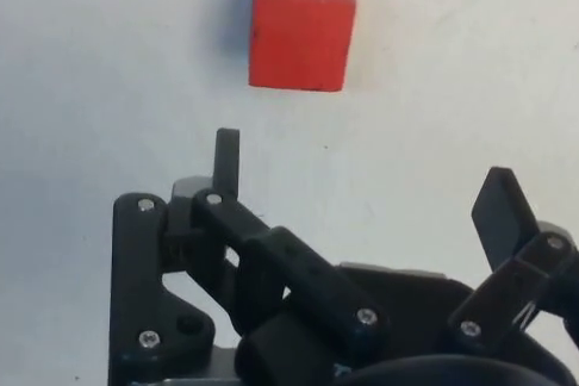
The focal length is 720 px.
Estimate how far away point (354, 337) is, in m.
0.13
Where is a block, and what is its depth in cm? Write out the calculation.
Position in the image: (304, 7)
Endpoints: (252, 25), (352, 31)
Size in the image = √((352 − 252)² + (31 − 25)²) = 100 px
True size ≈ 5.0 cm
Distance from the camera = focal length × true size ÷ size in the image = 720 × 5.0 ÷ 100 = 36.0 cm
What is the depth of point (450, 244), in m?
0.51
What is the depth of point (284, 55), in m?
0.37
